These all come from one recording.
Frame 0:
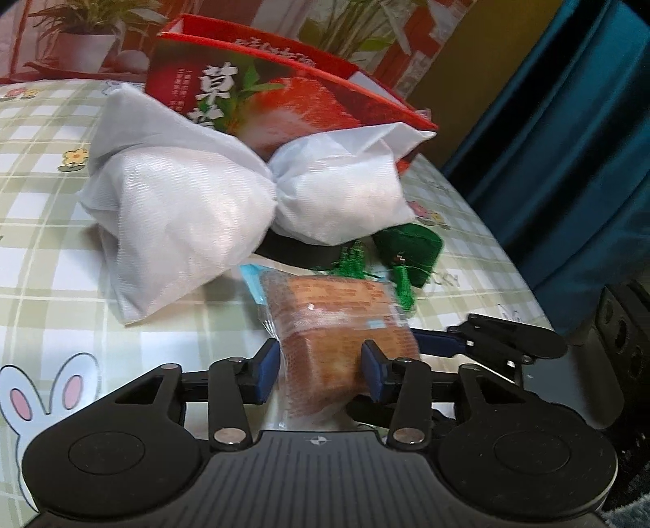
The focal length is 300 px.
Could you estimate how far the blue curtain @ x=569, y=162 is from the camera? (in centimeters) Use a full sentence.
As far as I can tell, the blue curtain @ x=569, y=162 is 47.9 cm from the camera.
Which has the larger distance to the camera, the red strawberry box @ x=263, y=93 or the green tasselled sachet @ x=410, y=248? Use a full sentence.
Of the pair the red strawberry box @ x=263, y=93 and the green tasselled sachet @ x=410, y=248, the one farther out is the green tasselled sachet.
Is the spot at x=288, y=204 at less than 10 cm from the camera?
nope
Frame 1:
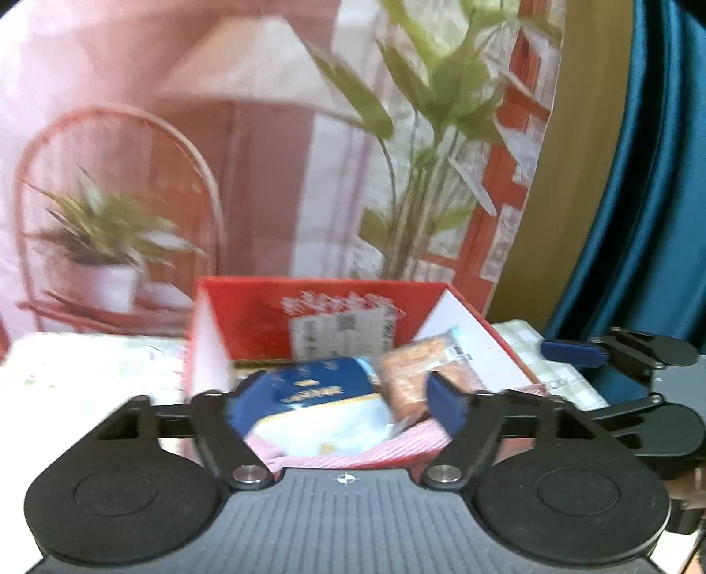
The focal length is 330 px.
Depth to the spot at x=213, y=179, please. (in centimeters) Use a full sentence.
The camera sees the spot at x=213, y=179 at a depth of 40.5 cm.
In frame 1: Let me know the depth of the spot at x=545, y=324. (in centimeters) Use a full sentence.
The depth at the spot at x=545, y=324 is 73.4 cm.
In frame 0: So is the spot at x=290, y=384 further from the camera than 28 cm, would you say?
nope
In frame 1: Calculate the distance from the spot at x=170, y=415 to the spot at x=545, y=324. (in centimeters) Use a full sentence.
Measured point to point, the spot at x=170, y=415 and the spot at x=545, y=324 are 85.7 cm apart.
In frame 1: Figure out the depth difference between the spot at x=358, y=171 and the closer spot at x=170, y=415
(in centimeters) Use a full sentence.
The depth of the spot at x=358, y=171 exceeds that of the spot at x=170, y=415 by 35.8 cm.
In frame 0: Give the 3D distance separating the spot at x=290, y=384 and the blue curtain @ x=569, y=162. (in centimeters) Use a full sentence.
Between the spot at x=290, y=384 and the blue curtain @ x=569, y=162, the distance is 73.6 cm.
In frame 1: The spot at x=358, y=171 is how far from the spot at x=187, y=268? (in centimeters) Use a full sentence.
A straight line from the spot at x=187, y=268 to the spot at x=358, y=171 would be 29.5 cm long.
